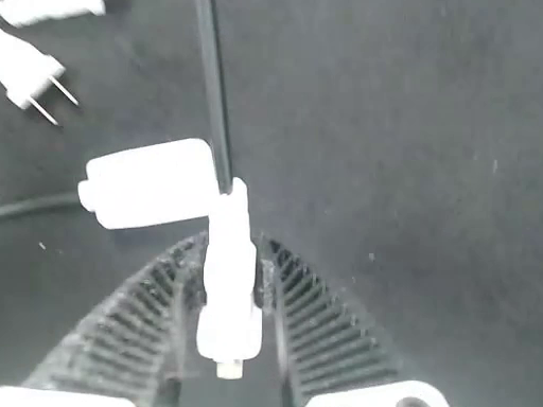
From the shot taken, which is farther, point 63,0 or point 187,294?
point 63,0

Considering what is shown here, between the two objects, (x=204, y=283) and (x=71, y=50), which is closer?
(x=204, y=283)

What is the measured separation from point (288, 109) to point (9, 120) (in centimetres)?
12.1

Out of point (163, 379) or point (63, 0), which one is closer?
point (163, 379)

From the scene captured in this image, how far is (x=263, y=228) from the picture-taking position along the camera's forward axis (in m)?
0.214

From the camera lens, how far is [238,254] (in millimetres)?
125

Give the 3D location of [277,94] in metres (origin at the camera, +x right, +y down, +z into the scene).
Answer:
(0.003, -0.048, 0.209)

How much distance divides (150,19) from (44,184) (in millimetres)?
85

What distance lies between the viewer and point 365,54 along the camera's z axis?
0.684 ft

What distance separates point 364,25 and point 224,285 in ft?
0.462

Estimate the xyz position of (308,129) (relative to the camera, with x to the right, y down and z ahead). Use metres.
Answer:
(0.016, -0.032, 0.211)

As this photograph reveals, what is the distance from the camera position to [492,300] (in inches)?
8.75

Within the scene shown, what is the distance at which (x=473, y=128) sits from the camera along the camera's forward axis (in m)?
0.214

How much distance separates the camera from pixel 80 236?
0.212m

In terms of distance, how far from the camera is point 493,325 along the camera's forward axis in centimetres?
22.3

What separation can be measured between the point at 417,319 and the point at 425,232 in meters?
0.040

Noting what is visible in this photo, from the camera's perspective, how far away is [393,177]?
21.5 centimetres

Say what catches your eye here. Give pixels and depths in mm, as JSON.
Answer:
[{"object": "white two-prong plug", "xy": [229, 295], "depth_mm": 119}, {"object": "white outlet socket", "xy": [147, 184], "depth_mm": 196}]
